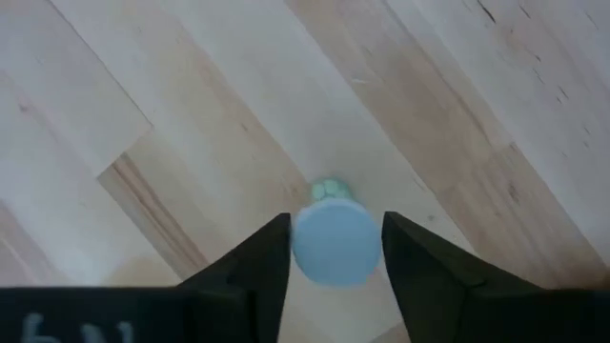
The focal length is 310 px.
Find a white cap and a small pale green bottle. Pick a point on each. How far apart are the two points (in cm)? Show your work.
White cap: pixel (334, 250), depth ≈ 9.6 cm
Small pale green bottle: pixel (331, 189), depth ≈ 15.0 cm
Gap in the image plane ≈ 1.6 cm
Depth gap = 15.0 − 9.6 = 5.4 cm
Total distance = √(gap in the image plane² + depth gap²) = √(1.6² + 5.4²) = 5.6 cm
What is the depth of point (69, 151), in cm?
16.2
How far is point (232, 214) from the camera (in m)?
0.158
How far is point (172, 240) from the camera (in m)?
0.164
